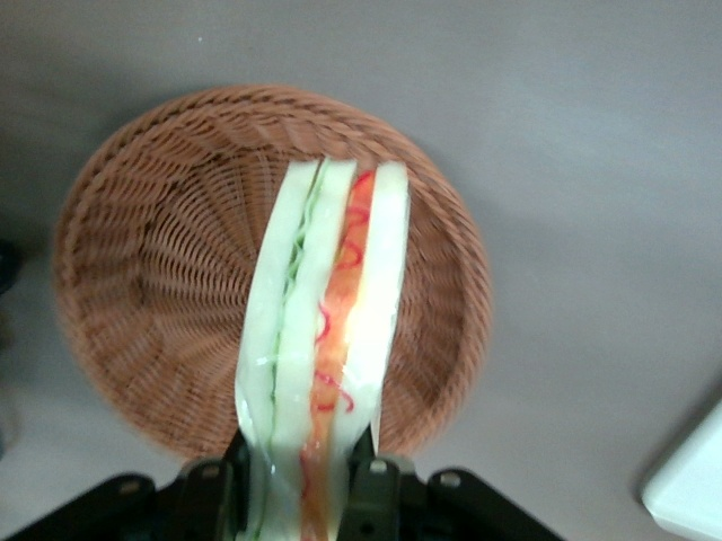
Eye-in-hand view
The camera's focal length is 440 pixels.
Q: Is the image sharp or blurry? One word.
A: Blurry
Q: What's the z-distance of the sandwich at (325, 349) from the camera?
A: 13.1 cm
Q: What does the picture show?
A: A black gripper holds a clear-wrapped sandwich over a round brown woven basket on a grey surface, with part of a white object at the right edge.
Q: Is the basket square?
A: No, the basket is round.
Q: Ranking the surface at (51, 346) and the surface at (241, 375) by distance from the camera, which comes out farther?
A: the surface at (51, 346)
Q: Can you measure the sandwich at (325, 349) to the surface at (473, 171)?
A: 22.0 cm
